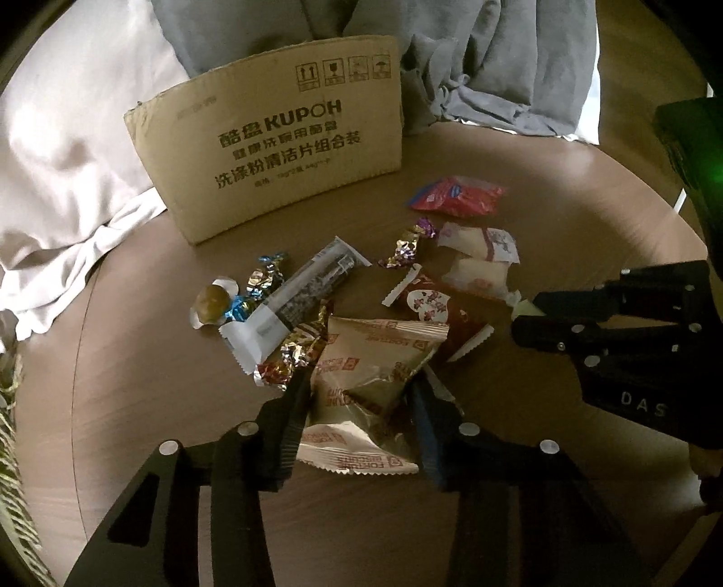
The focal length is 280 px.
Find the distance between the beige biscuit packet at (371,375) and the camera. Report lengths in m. around 0.101 m
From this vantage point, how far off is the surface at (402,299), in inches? around 6.2 in
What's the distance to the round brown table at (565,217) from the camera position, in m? around 0.214 m
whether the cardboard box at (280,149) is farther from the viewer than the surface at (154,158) yes
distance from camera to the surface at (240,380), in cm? around 15.0 cm
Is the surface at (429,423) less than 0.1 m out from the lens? yes
